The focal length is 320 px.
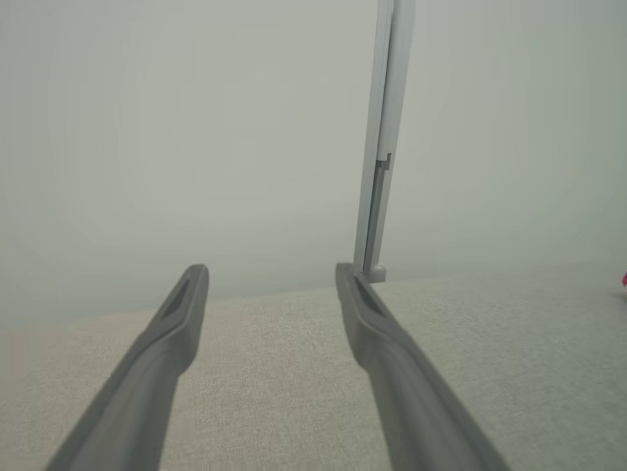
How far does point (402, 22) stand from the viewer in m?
0.66

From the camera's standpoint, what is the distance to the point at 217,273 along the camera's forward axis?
656 millimetres

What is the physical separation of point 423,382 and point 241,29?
2.100 feet

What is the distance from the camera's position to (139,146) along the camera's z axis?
0.55 meters

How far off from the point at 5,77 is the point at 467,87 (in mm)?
868

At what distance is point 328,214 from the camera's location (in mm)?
709

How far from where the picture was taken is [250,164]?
0.62 metres

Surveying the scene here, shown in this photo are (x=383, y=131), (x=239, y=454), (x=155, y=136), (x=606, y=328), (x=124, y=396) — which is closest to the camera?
(x=124, y=396)

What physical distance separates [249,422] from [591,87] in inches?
41.11

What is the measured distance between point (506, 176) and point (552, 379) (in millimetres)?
659

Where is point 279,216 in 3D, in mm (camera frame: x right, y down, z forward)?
(-72, -41, 671)

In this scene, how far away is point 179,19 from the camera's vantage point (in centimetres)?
51.7

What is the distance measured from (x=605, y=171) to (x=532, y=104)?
1.116 feet

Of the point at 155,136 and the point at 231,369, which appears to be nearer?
the point at 231,369

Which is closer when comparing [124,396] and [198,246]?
[124,396]

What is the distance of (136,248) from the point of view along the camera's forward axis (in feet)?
1.94

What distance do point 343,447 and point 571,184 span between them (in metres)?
0.99

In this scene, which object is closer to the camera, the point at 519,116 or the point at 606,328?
the point at 606,328

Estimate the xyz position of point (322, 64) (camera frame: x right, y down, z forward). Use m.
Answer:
(0.016, -0.323, 0.619)

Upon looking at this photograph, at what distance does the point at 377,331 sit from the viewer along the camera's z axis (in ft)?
0.27

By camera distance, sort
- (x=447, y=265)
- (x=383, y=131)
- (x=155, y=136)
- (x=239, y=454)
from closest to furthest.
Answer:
1. (x=239, y=454)
2. (x=155, y=136)
3. (x=383, y=131)
4. (x=447, y=265)

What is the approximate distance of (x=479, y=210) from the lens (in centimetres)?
84.1

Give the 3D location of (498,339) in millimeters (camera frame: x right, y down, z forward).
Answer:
(190, 107, 343)
